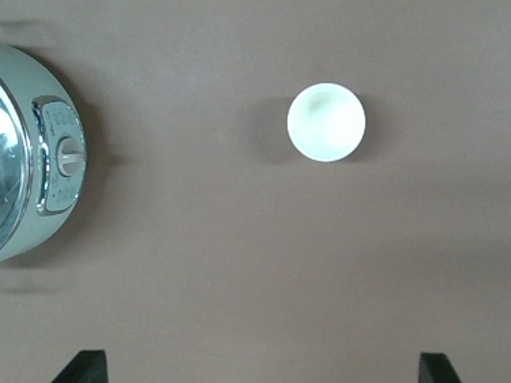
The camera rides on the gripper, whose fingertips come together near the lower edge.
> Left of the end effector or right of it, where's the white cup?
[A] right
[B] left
[A]
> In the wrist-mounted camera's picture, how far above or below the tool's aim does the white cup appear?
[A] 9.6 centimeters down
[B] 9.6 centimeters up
[B]
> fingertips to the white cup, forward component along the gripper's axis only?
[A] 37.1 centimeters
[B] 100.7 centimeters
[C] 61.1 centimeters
[A]
